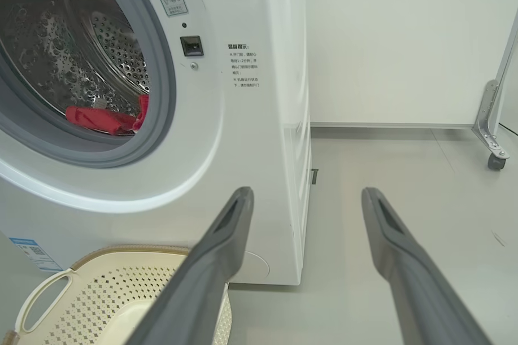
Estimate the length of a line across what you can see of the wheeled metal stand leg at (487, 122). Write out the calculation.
Actual span ≈ 25.2 cm
Endpoints: (483, 93), (495, 169)
Apparent span = √((495 - 483)² + (169 - 93)²) = 77 px
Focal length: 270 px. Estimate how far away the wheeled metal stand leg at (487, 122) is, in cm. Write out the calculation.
Depth = focal length · actual span / apparent span = 270 · 25.2 / 77 = 88.4 cm
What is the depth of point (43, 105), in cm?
45.1
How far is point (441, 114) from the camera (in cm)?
92.0
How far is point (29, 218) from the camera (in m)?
0.482
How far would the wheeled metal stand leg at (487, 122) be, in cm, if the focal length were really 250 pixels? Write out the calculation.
Depth = focal length · actual span / apparent span = 250 · 25.2 / 77 = 81.8 cm
